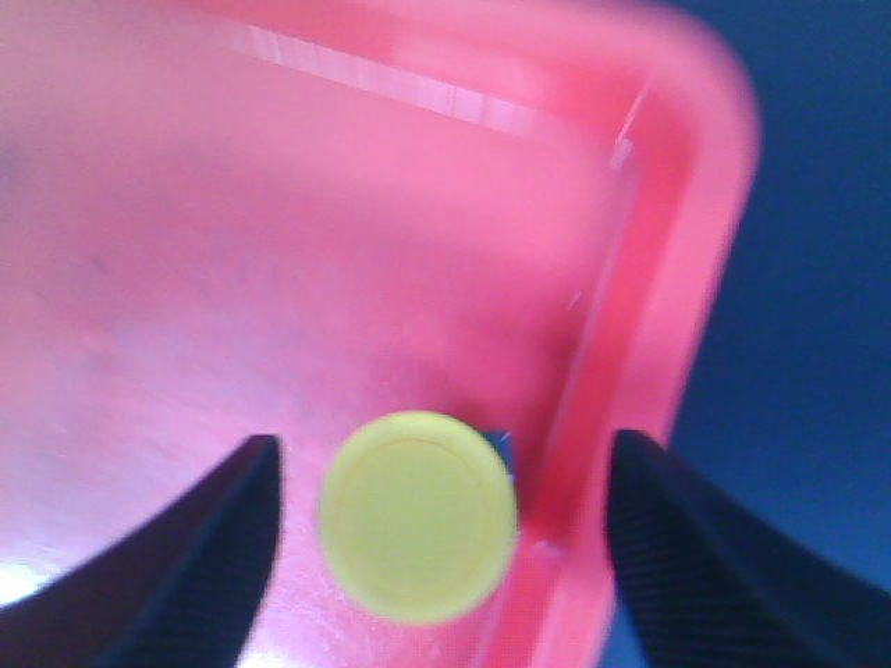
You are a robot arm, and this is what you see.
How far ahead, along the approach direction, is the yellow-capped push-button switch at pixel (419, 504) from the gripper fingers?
12 millimeters
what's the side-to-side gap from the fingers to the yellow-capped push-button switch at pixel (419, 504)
5 millimeters left
